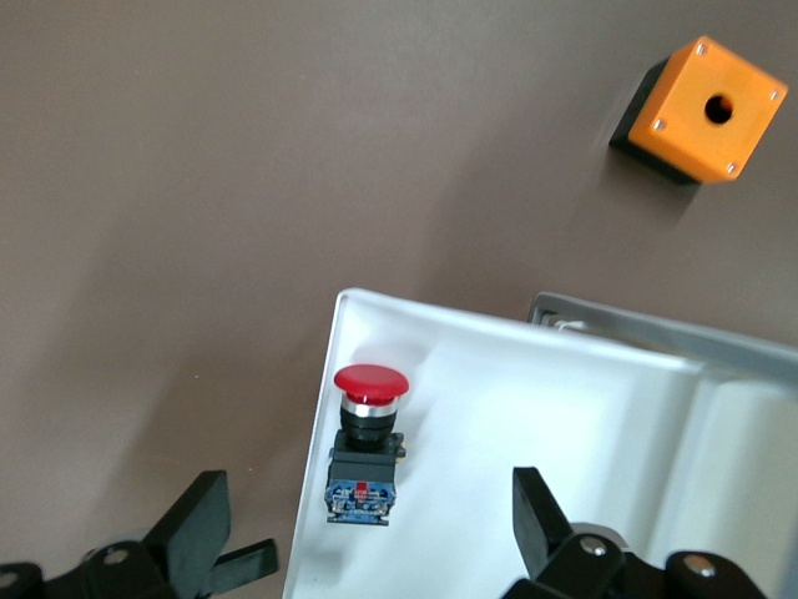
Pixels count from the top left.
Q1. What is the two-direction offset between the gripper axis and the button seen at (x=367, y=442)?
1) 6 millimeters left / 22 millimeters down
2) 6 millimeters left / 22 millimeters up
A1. 1

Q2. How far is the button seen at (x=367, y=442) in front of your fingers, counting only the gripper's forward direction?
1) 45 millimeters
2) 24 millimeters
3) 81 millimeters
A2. 3

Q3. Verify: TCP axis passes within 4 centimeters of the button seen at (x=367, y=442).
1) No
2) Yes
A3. 2

